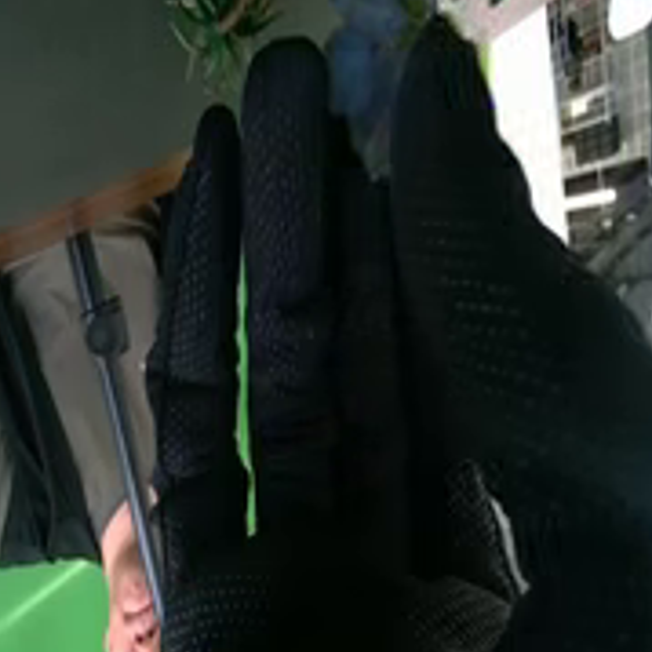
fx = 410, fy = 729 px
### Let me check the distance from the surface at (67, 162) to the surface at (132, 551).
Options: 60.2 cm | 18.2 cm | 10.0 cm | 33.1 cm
60.2 cm

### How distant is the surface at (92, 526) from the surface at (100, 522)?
1.8 cm.

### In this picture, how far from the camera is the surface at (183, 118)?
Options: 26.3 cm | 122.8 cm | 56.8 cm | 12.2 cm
26.3 cm

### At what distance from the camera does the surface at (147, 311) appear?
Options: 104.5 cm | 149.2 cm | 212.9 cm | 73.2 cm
73.2 cm

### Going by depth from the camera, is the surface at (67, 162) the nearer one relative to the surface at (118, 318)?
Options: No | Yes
Yes

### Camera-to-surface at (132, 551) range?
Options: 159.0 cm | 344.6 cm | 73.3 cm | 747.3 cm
73.3 cm

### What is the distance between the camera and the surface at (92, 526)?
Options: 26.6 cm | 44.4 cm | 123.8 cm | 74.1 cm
74.1 cm

